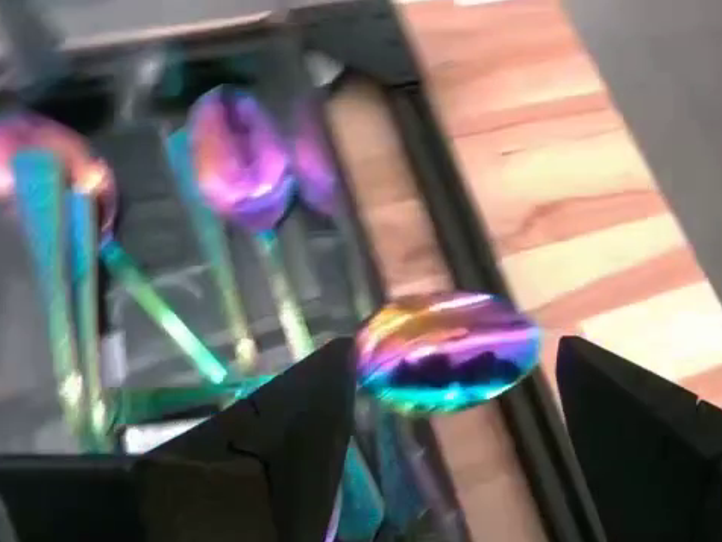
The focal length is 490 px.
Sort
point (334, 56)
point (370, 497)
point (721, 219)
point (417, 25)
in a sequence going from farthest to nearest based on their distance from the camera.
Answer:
point (721, 219) > point (417, 25) > point (334, 56) > point (370, 497)

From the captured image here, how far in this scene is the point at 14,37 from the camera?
24.9 cm

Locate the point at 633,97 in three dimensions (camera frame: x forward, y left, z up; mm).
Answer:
(1260, -738, 470)

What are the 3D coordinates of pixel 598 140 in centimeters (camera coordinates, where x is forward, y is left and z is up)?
(27.3, -13.8, 7.6)

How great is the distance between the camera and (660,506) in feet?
0.21

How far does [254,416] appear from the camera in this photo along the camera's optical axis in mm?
71

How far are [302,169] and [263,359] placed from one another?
9.1 cm

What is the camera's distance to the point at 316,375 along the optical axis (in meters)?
0.08

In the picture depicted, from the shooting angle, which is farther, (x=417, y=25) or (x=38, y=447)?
(x=417, y=25)

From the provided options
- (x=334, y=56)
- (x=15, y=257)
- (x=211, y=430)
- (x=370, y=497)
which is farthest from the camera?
(x=334, y=56)

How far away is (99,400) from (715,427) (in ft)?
0.69

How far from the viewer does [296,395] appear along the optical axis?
0.253 feet

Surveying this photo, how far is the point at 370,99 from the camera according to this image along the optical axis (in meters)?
0.25

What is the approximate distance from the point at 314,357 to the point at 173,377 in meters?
0.13

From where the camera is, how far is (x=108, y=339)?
0.695ft

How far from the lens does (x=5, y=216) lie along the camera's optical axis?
230mm

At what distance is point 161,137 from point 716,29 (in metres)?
1.75

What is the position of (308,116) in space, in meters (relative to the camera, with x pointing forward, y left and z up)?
(0.243, 0.025, 0.075)

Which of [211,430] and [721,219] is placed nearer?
[211,430]

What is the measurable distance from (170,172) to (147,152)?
0.046 ft

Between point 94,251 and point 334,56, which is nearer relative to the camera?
point 94,251

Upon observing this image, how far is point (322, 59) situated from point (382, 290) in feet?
0.41

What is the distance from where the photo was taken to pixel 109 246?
0.740 ft
